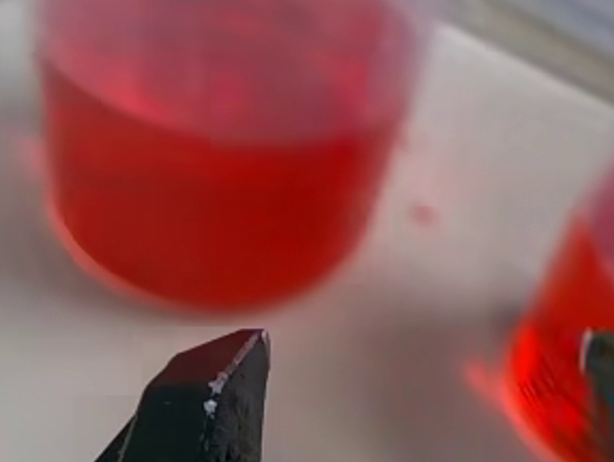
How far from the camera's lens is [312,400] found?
191 millimetres

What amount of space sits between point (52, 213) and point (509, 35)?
0.180 meters

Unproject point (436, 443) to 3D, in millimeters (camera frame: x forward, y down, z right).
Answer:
(188, 48, 29)

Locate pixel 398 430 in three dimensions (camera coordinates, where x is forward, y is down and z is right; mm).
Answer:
(189, 45, 21)

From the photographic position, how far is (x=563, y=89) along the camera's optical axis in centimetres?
29.4

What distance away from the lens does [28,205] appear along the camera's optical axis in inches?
8.50

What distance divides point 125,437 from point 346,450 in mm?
117

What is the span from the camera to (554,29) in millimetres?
319

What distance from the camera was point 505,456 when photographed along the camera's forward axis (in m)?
0.189

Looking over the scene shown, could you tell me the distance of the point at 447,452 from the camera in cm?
18.7

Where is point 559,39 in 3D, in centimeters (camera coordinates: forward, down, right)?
(31.5, -7.1, 9.4)

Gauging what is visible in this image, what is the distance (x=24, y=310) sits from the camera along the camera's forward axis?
19.4 cm

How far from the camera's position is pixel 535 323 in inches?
7.46

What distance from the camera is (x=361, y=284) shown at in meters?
0.217
